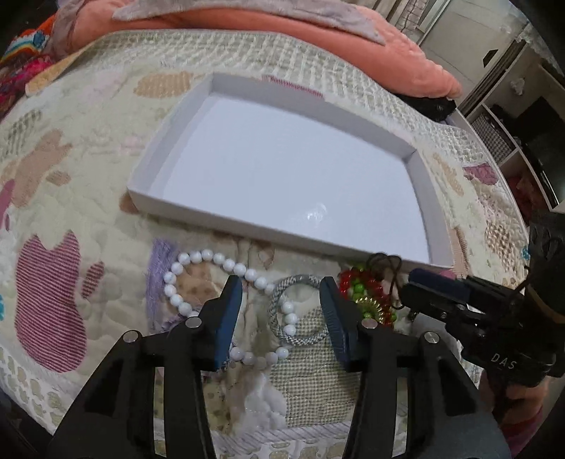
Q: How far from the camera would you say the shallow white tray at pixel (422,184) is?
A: about 27.7 cm
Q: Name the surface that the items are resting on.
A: They are on a cream patterned fabric cover, which looks like bedding.
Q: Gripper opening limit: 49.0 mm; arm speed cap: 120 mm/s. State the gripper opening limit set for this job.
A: 49.0 mm
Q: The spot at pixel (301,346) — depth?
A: about 15.0 cm
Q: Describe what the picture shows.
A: Black gripper fingers hover over a string of white beads, a silvery ring-shaped band and some red and green beaded items, with an empty white tray behind them on a patterned cover.
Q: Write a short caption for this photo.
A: A gripper reaches toward beaded jewellery beside an empty white tray.
